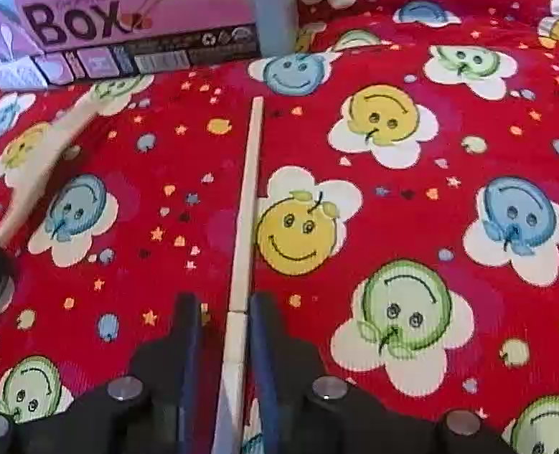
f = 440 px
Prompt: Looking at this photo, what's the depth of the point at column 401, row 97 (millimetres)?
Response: approximately 158 millimetres

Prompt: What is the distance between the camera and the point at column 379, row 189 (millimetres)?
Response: approximately 142 millimetres

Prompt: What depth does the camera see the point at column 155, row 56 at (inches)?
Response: approximately 7.5 inches

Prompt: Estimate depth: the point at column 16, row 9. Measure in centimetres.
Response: approximately 16.3 centimetres

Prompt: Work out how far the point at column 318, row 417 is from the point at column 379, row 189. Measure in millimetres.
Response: approximately 83 millimetres

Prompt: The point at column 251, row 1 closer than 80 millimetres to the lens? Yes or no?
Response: no

